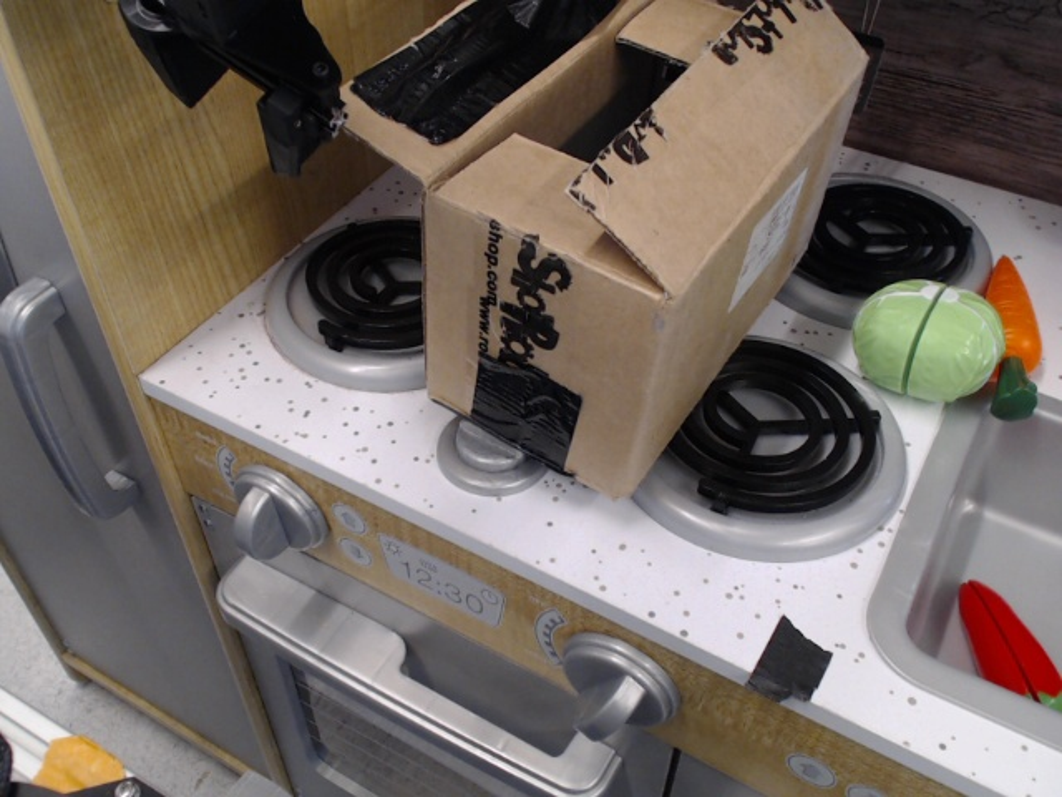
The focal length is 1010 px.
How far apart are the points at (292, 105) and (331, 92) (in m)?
0.019
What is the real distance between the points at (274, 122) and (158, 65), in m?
0.066
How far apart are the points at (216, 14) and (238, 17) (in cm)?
0.9
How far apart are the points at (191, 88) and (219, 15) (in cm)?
8.3
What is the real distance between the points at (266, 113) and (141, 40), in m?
0.063
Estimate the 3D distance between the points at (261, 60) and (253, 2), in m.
0.019
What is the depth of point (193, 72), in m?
0.402
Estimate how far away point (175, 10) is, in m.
0.347
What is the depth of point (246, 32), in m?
0.346
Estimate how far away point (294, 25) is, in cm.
34.9
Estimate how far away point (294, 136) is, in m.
0.366
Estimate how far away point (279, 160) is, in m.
0.390
